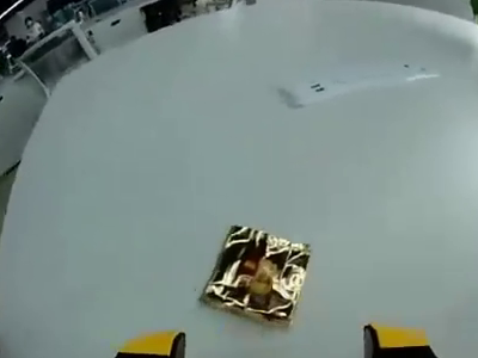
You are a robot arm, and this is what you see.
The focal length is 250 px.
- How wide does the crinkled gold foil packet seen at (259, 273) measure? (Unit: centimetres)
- It's about 6.0 centimetres across.
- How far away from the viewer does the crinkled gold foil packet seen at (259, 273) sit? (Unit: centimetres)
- Its depth is about 16.8 centimetres.
